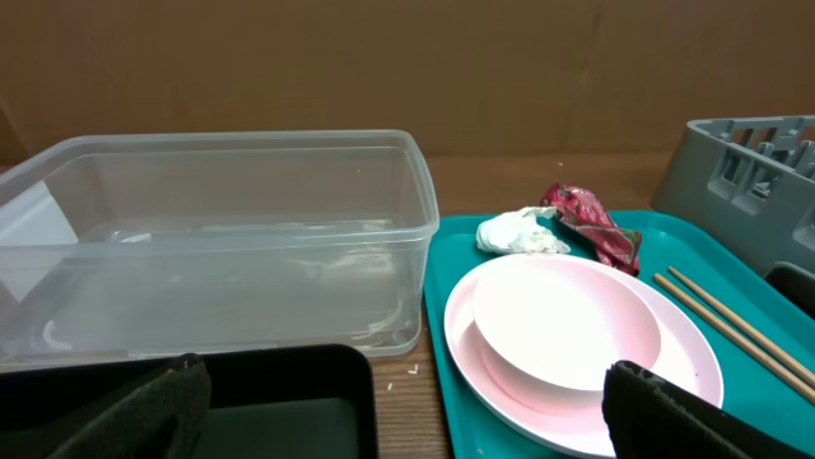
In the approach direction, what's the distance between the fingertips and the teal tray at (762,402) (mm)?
126 millimeters

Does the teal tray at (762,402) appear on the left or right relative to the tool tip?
right

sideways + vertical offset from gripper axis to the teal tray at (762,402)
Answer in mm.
right: 237 millimeters; down: 151 millimeters

